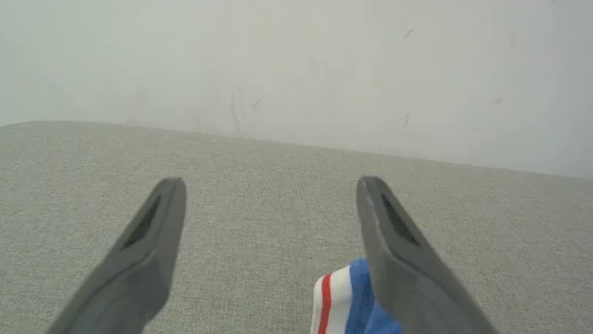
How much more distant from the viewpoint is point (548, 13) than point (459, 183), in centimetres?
12.3 centimetres
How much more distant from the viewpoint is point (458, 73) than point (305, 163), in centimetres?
16.8 centimetres
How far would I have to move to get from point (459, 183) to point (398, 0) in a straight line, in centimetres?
27.5 centimetres
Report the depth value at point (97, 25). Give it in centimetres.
60.4 centimetres
